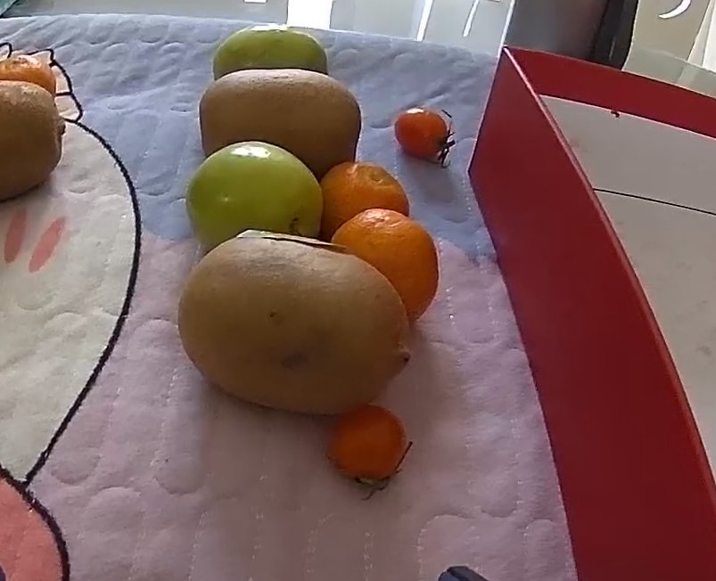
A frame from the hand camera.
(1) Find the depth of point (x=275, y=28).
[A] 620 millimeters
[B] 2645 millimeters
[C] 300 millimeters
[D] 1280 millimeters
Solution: C
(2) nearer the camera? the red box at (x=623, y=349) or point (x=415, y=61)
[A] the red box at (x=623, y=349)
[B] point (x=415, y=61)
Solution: A
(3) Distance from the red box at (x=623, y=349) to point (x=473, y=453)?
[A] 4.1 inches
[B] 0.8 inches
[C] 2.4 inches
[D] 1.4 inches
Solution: C
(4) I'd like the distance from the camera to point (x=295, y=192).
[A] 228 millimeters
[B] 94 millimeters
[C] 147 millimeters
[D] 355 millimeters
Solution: A
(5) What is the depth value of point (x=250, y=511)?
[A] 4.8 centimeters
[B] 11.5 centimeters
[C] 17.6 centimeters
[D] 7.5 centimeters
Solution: C
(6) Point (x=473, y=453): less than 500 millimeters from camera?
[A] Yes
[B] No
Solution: A
